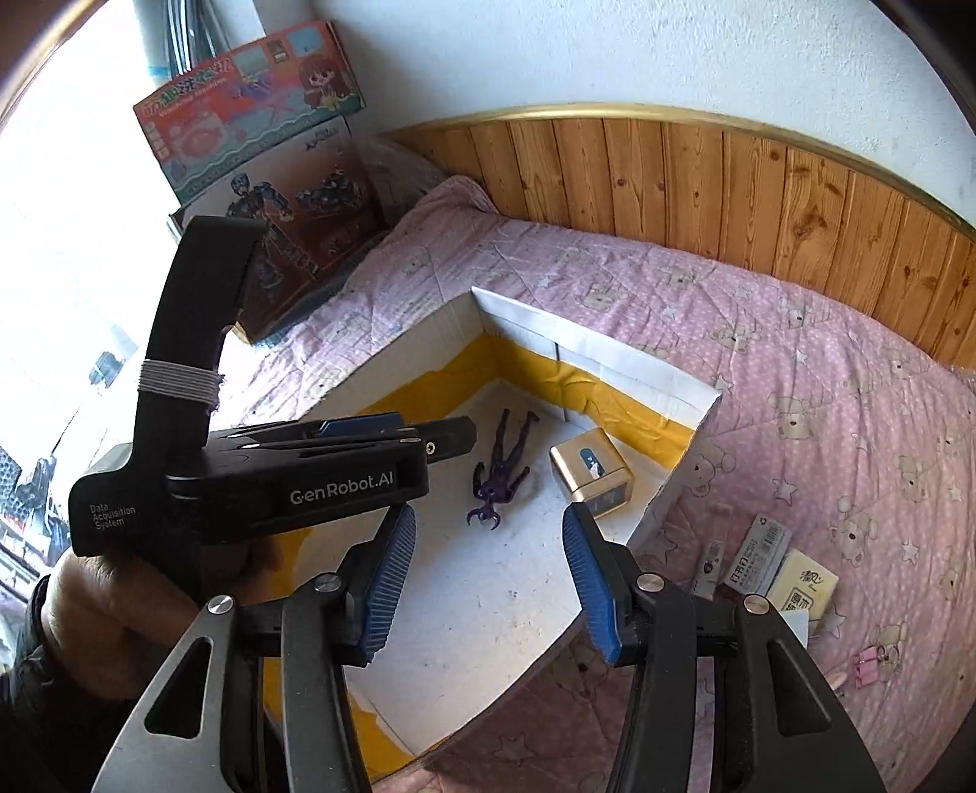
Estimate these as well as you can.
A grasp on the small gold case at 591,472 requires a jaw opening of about 49 millimetres.
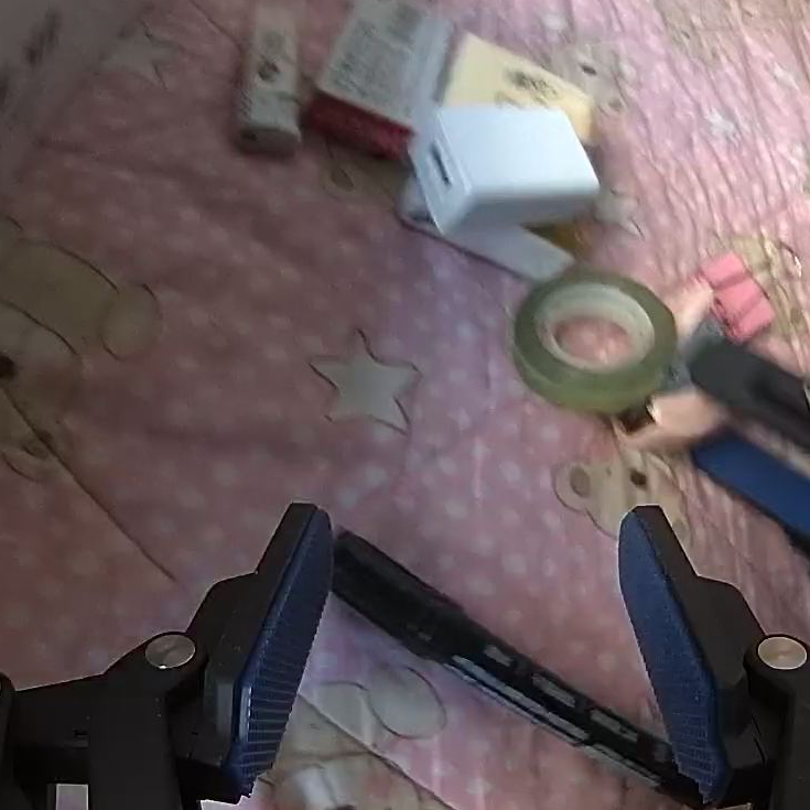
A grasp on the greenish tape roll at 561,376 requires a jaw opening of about 48 millimetres.
